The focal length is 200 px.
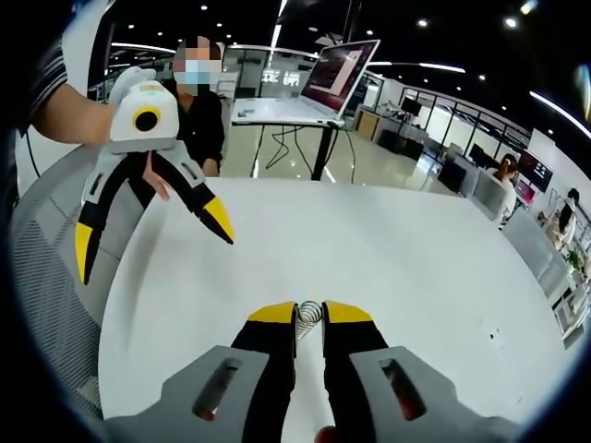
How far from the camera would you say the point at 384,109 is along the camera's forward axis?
4248 millimetres

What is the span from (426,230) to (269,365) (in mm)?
467

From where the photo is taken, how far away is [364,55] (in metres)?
0.323

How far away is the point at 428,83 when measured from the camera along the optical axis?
3.648 metres

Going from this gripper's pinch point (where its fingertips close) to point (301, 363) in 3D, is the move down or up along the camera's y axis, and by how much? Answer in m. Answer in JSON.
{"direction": "down", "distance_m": 0.086}

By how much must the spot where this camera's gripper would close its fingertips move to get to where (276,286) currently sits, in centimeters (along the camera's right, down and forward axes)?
(-3.6, 2.2, 10.9)

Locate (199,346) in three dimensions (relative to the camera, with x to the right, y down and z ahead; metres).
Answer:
(-0.106, 0.132, 0.151)

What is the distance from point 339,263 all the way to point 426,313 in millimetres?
160

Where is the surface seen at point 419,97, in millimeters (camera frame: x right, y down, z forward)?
(3387, -3516, 4078)

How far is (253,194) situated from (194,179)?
211mm

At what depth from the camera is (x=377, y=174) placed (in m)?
2.840

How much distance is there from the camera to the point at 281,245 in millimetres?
291

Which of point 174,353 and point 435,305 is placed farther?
point 435,305

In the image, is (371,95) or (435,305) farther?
(371,95)

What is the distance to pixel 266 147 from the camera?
2.798 m

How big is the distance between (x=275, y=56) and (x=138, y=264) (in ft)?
17.984

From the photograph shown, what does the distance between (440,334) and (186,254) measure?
0.386m

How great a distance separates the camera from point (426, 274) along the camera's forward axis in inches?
11.38

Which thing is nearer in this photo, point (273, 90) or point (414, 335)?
point (414, 335)

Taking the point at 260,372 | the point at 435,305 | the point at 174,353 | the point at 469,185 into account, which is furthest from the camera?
the point at 469,185

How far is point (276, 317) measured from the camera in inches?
3.39

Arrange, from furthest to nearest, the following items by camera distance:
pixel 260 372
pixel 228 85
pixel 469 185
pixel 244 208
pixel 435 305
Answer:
pixel 228 85 → pixel 469 185 → pixel 244 208 → pixel 435 305 → pixel 260 372

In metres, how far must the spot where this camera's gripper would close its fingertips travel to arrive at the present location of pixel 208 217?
0.126

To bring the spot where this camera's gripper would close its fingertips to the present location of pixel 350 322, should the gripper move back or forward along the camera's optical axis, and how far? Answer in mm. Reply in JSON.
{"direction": "back", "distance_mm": 46}

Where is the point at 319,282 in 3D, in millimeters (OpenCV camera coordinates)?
(23, 84, 249)

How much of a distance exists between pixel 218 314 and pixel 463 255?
512 millimetres

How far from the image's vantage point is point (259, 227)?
31.4cm
